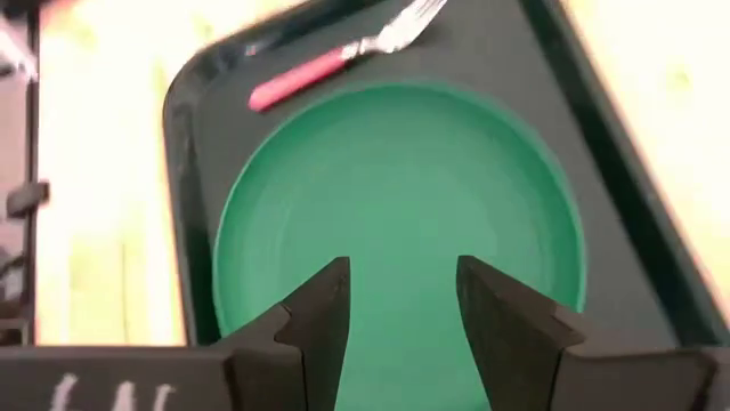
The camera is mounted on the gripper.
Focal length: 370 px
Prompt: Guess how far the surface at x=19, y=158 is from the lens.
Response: approx. 0.425 m

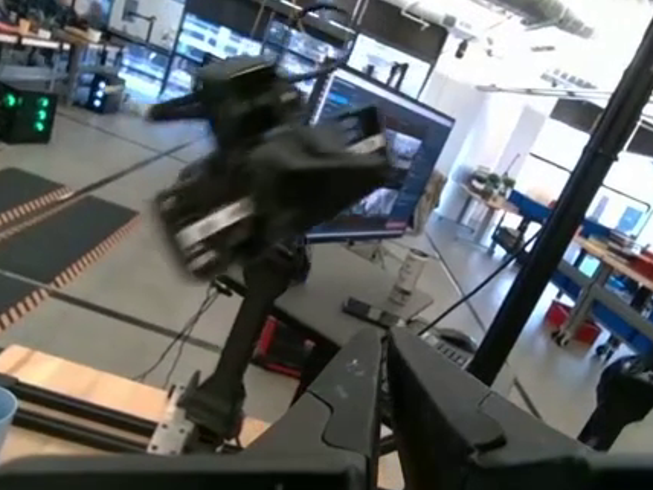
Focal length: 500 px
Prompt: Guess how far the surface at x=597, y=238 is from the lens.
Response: approx. 4.962 m

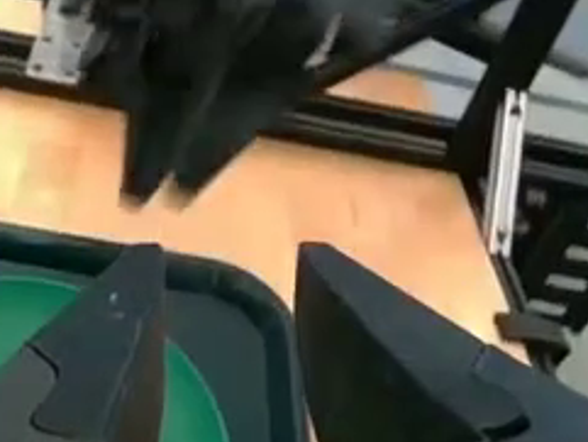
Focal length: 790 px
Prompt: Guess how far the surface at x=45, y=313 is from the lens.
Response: approx. 0.522 m

